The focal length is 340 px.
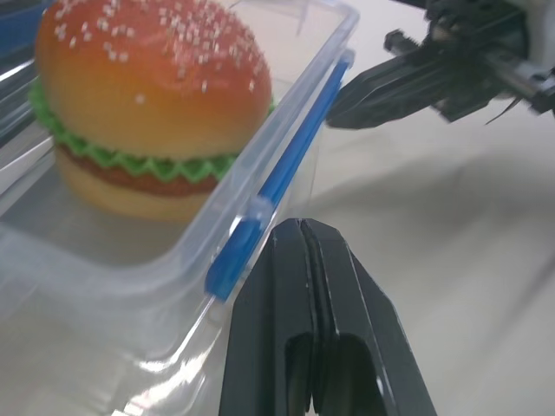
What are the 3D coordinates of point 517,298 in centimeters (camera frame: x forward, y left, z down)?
(19.4, -13.8, 5.1)

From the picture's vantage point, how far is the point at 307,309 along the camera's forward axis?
0.061m

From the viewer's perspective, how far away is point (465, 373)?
0.164m

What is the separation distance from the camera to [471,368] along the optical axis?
0.166 metres

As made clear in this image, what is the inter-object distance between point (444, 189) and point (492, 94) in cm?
8.3

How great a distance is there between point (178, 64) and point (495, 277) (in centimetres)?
20.6

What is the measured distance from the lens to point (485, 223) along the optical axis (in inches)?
8.95

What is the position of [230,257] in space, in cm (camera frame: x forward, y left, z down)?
(10.1, 1.4, 1.4)

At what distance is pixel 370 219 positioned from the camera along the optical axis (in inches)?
8.39

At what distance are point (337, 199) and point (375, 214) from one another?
0.025 m

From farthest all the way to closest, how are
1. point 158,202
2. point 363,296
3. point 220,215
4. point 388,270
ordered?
point 388,270 → point 158,202 → point 220,215 → point 363,296

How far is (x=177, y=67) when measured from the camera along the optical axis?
0.408 feet

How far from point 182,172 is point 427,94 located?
12.8cm

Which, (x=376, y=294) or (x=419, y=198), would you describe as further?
(x=419, y=198)

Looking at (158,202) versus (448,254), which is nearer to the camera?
(158,202)

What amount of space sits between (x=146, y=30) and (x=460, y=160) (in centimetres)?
23.3

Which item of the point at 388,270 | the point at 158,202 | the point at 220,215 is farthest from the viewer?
the point at 388,270

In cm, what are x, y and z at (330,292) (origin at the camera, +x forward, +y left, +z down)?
(6.3, -1.0, 1.5)

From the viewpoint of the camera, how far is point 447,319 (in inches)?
7.12

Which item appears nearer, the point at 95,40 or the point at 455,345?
the point at 95,40

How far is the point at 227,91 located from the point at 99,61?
46mm

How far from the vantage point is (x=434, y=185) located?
23.9 cm

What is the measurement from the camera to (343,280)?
67 millimetres
